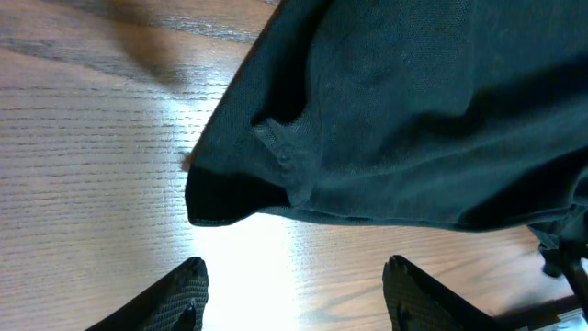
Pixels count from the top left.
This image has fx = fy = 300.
The black fabric at (399, 119), left or right of the fingertips, and how much?
54 mm to the right

Compute the distance along the gripper's forward axis from the finger tips to the black fabric at (399, 119).
~79 mm

